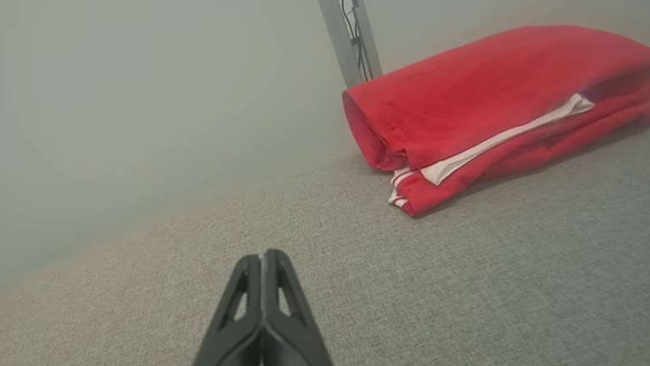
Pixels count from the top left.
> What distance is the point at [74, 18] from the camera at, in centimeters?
69.5 centimetres
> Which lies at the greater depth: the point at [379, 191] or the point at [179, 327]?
the point at [379, 191]
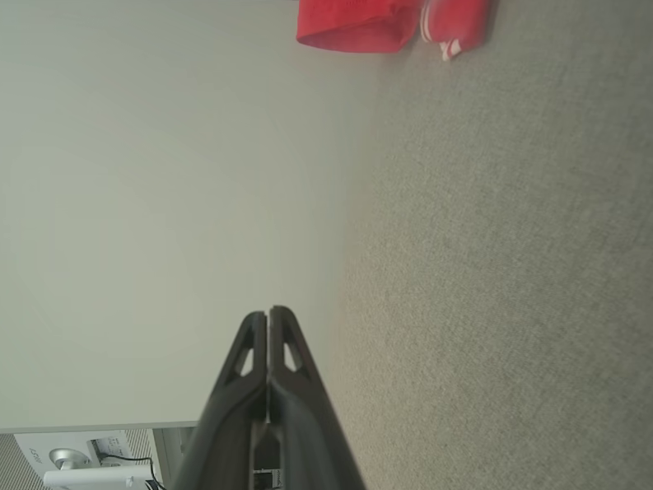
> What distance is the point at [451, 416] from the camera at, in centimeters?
24.1 centimetres
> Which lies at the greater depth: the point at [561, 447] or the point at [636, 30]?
the point at [561, 447]
